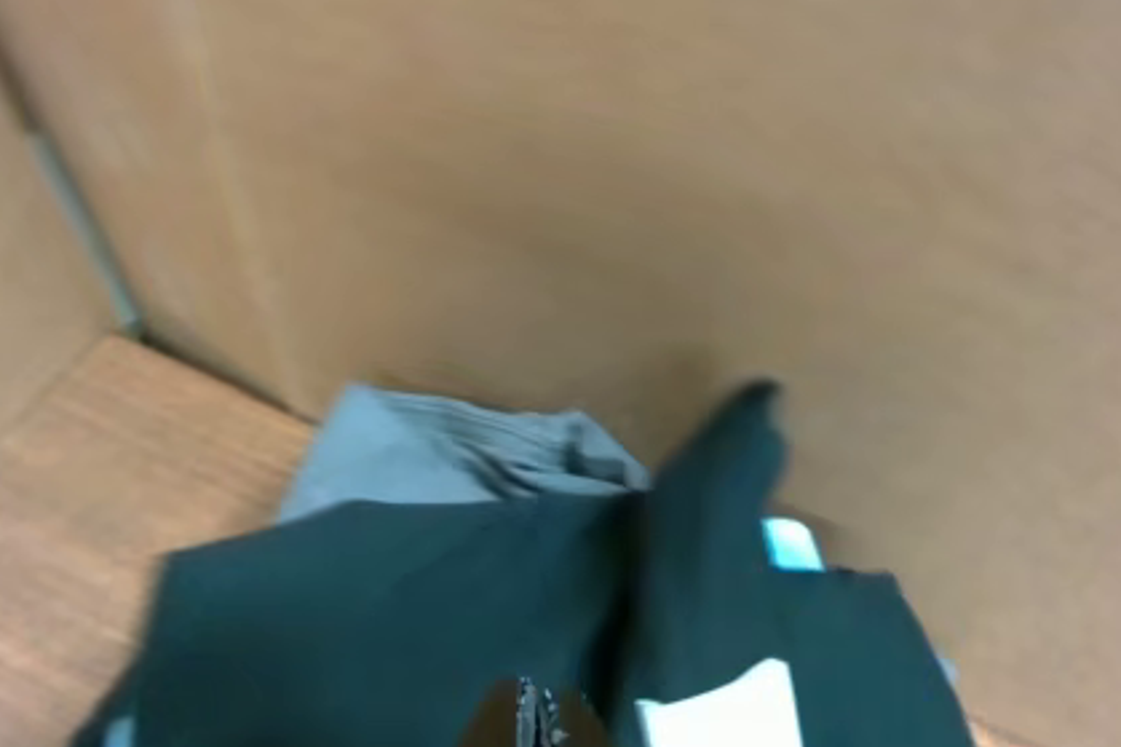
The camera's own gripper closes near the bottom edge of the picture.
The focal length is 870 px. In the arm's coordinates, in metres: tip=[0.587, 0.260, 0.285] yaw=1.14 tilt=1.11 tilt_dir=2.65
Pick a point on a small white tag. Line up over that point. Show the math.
Small white tag: at (726, 745)
Spot straight below the gripper: below the image
Error right in the image ~ 0.063 m
Error up in the image ~ 0.033 m
Image right, in the arm's axes = (cos(yaw), sin(yaw)) = (cos(1.14), sin(1.14)) = (0.418, 0.909)
Image up, in the arm's axes = (-sin(yaw), cos(yaw)) = (-0.909, 0.418)
Move = error right * image right + error up * image up = 0.063 * (0.418, 0.909) + 0.033 * (-0.909, 0.418) = (-0.004, 0.071) m
Target = tip + move = (0.587, 0.260) + (-0.004, 0.071) = (0.583, 0.331) m
Length of the move = sqrt((-0.004)**2 + 0.071**2) = 0.071 m
Lined up before the move (within 0.02 m)? 0.071 >= 0.02, so no
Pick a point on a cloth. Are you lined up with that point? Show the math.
Cloth: at (410, 448)
Spot straight below the gripper: below the image
Error right in the image ~ -0.024 m
Error up in the image ~ 0.150 m
Image right, in the arm's axes = (cos(yaw), sin(yaw)) = (cos(1.14), sin(1.14)) = (0.418, 0.909)
Image up, in the arm's axes = (-sin(yaw), cos(yaw)) = (-0.909, 0.418)
Move = error right * image right + error up * image up = -0.024 * (0.418, 0.909) + 0.150 * (-0.909, 0.418) = (-0.146, 0.041) m
Target = tip + move = (0.587, 0.260) + (-0.146, 0.041) = (0.441, 0.301) m
Length of the move = sqrt((-0.146)**2 + 0.041**2) = 0.152 m
Lined up (within 0.02 m)? 0.152 >= 0.02, so no
